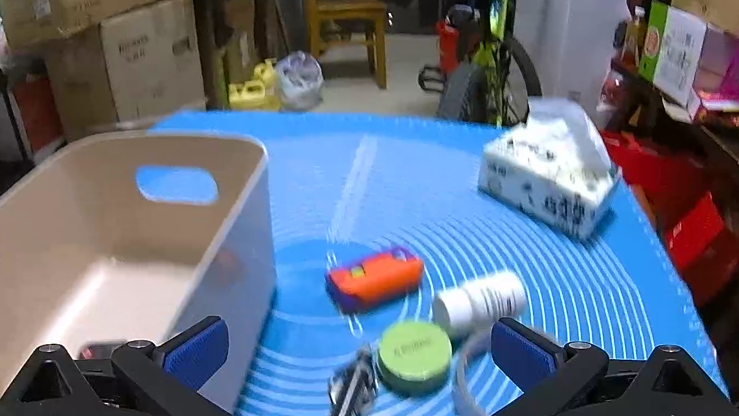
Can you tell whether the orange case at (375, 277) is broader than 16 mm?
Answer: Yes
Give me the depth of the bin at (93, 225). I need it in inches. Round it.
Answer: Its depth is about 12 in.
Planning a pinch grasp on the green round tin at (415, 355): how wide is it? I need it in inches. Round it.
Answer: The green round tin at (415, 355): about 2 in.
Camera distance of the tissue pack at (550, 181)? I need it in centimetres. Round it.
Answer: Roughly 36 cm.
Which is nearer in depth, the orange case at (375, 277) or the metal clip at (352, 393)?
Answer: The metal clip is closest.
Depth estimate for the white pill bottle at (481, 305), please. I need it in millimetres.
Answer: Depth: 265 mm.
